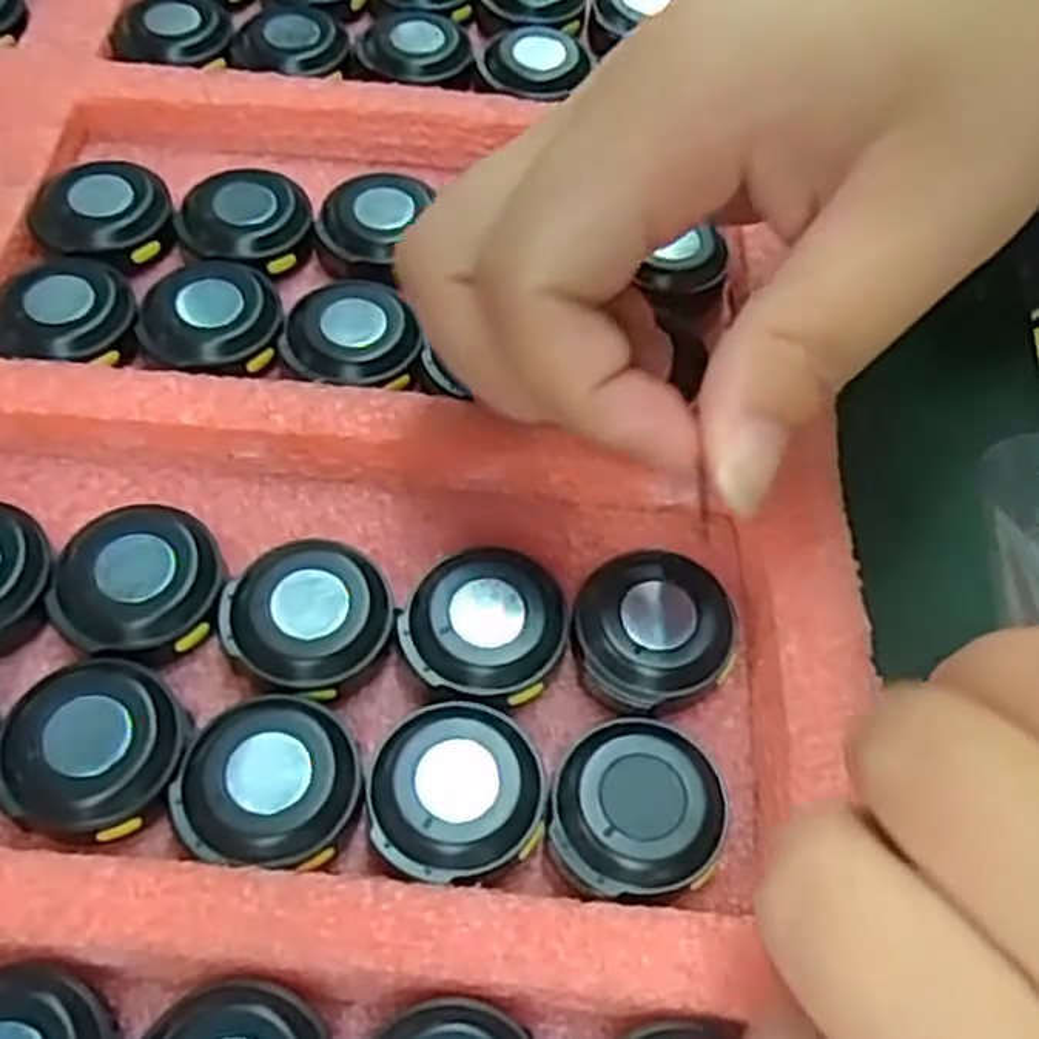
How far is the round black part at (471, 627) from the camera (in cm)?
19.5
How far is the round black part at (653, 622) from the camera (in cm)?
19.7
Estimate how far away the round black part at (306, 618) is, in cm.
19.3
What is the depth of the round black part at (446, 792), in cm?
17.9
